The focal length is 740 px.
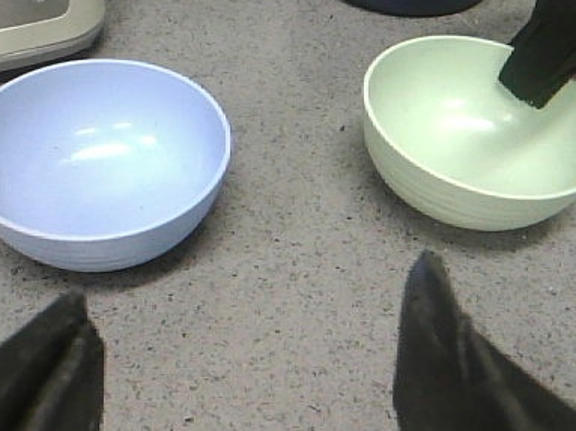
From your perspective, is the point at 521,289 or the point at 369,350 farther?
the point at 521,289

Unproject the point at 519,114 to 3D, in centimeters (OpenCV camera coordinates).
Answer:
(14.0, -6.1, 45.3)

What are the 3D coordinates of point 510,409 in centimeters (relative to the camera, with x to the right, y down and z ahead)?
(2.4, 2.1, 8.4)

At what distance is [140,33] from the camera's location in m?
0.53

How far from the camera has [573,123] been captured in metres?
0.43

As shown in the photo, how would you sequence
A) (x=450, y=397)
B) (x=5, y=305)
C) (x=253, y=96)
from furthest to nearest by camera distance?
(x=253, y=96) → (x=5, y=305) → (x=450, y=397)

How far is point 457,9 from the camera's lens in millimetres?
574

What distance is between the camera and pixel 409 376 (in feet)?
0.37

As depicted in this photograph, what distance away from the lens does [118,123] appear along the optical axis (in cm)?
41.9

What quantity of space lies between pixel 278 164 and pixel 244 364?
0.14m

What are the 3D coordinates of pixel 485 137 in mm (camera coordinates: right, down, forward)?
(121, -48, 460)

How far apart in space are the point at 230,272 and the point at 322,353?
0.07 m

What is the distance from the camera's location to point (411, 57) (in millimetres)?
440

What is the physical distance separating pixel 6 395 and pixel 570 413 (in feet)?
0.20

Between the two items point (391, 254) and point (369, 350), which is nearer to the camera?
point (369, 350)

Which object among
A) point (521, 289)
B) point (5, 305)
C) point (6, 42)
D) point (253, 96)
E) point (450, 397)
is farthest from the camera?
point (253, 96)

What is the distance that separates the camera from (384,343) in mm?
364

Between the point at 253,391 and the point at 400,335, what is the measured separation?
0.752 feet

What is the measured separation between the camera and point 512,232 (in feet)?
1.38

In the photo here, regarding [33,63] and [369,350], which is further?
[33,63]

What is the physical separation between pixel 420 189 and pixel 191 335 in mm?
136

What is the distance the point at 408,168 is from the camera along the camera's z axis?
0.38 meters

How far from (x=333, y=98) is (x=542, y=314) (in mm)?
194
